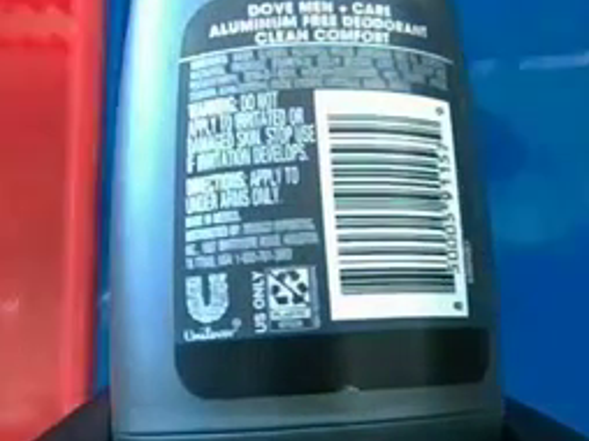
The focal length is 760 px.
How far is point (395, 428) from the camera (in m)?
0.07
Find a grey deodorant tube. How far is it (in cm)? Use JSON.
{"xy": [311, 405], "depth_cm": 7.4}
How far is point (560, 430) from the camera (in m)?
0.09
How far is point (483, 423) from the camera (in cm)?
8.2
